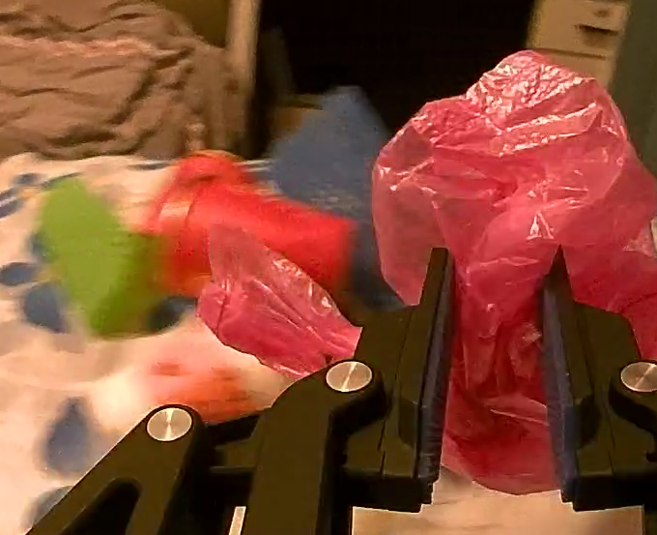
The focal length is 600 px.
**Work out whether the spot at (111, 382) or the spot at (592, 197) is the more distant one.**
the spot at (111, 382)

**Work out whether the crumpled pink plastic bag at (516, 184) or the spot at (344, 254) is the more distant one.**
the spot at (344, 254)

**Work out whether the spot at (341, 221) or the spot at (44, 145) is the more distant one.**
the spot at (44, 145)

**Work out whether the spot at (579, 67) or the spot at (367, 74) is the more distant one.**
the spot at (367, 74)

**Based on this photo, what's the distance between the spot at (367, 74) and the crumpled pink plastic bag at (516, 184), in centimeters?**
159.5 centimeters

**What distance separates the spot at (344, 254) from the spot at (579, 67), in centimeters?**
125.1 centimeters

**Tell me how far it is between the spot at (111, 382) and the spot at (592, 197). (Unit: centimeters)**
21.3 centimeters

